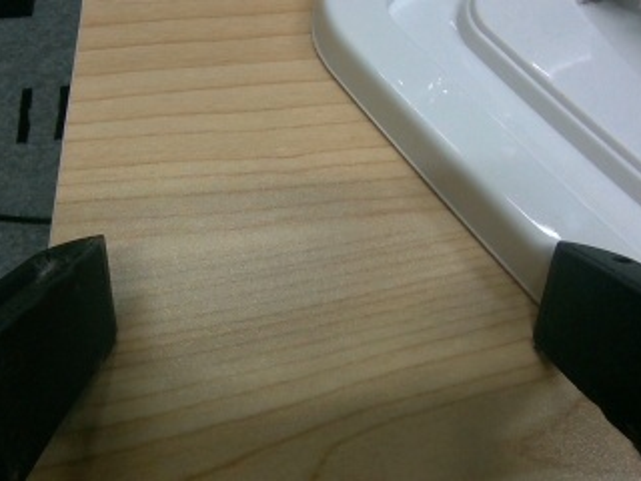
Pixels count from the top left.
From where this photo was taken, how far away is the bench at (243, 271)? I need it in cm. Approximately 10.4 centimetres.
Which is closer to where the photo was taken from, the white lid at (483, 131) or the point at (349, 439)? That's the point at (349, 439).
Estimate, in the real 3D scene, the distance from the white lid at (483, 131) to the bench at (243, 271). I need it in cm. Somewhere around 6.9 centimetres.
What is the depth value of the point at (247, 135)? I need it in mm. Depth: 121 millimetres.
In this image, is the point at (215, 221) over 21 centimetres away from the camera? No
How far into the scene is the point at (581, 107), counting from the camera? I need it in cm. About 12.4 centimetres from the camera.
